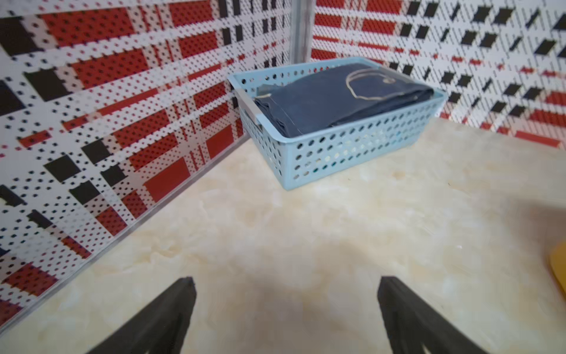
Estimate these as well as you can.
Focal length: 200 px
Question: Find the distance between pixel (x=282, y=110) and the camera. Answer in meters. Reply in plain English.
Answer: The z-distance from the camera to pixel (x=282, y=110) is 0.288m.

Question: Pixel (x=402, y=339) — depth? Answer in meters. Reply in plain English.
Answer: From where the picture was taken, pixel (x=402, y=339) is about 0.081m away.

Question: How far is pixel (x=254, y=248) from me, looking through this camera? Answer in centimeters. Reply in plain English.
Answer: In camera coordinates, pixel (x=254, y=248) has a depth of 21.4cm.

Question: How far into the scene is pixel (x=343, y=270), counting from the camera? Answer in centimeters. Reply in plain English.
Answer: Seen from the camera, pixel (x=343, y=270) lies at a depth of 20.1cm.

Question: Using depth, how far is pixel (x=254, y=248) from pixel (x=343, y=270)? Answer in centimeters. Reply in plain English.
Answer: Measured in 3D, the distance from pixel (x=254, y=248) to pixel (x=343, y=270) is 9.4cm.

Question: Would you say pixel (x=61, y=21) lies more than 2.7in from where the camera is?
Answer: Yep.

